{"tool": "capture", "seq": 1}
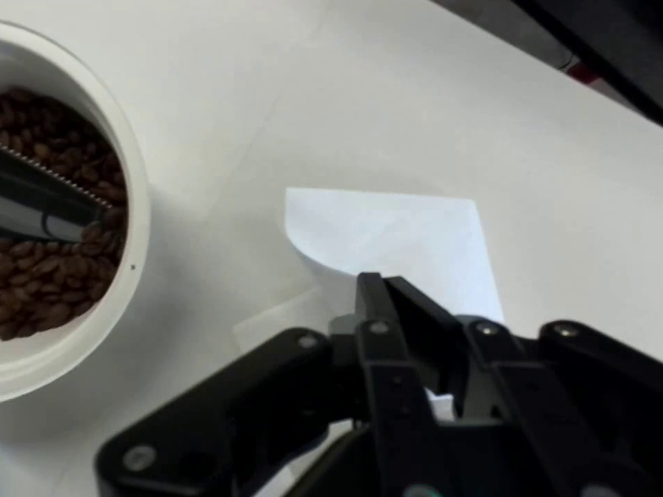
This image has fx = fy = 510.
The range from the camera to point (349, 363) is 0.122 meters.
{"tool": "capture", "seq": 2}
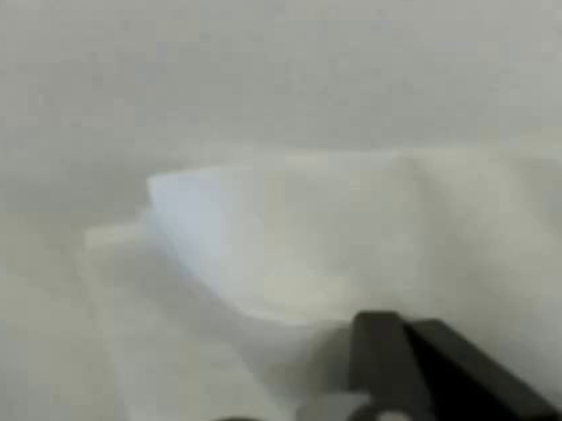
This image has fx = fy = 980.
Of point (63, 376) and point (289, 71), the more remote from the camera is point (63, 376).
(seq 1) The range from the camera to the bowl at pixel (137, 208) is 0.197 meters.
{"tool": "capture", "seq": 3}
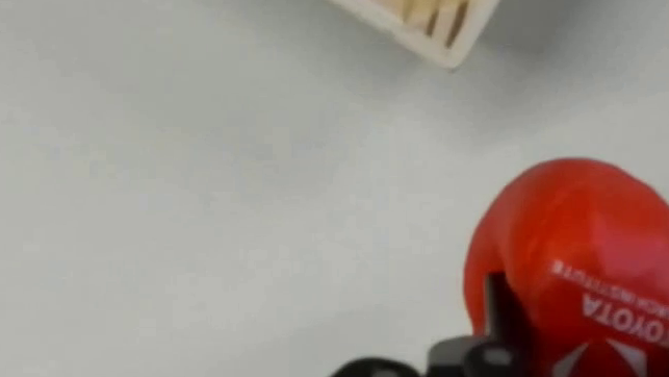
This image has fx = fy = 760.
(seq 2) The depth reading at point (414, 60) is 0.161 meters.
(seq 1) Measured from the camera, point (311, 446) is 0.120 meters away.
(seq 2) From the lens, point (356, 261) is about 0.170 meters away.
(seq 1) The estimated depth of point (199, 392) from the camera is 0.100 meters.
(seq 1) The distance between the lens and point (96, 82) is 0.197 meters.
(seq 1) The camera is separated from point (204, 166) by 0.252 meters.
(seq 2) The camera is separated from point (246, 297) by 0.175 meters.
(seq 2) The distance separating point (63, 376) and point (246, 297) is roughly 0.044 meters.
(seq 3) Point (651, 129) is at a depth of 0.249 meters.
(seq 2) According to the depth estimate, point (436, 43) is 0.159 meters from the camera.
